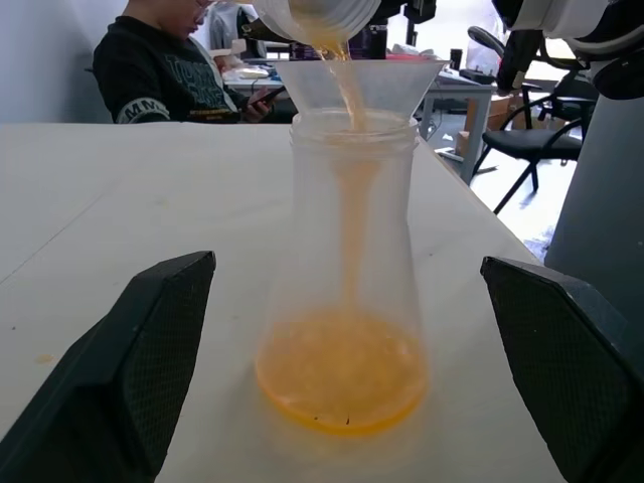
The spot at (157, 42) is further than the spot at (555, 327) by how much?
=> 85.5 cm
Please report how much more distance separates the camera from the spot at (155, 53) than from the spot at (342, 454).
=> 74.1 cm
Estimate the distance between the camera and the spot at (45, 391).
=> 5.5 cm
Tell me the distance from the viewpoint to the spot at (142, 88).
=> 85.7 cm
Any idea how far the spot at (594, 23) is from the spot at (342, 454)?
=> 29.7 cm
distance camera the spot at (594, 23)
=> 25.2 cm
